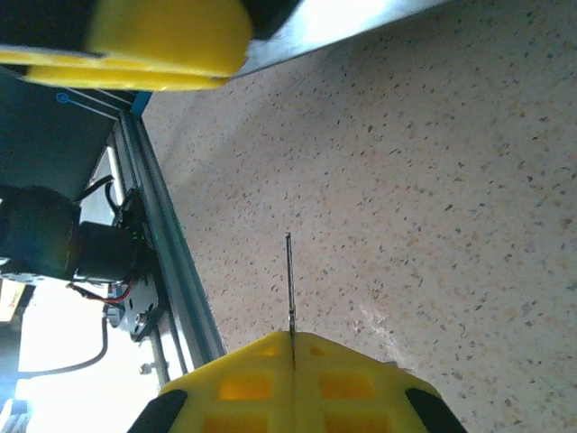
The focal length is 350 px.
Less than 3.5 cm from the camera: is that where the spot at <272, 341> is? no
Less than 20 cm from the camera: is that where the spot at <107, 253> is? no
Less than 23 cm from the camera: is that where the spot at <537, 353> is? yes
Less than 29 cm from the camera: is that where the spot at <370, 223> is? yes
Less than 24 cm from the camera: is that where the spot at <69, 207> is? no
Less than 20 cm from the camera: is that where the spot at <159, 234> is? no
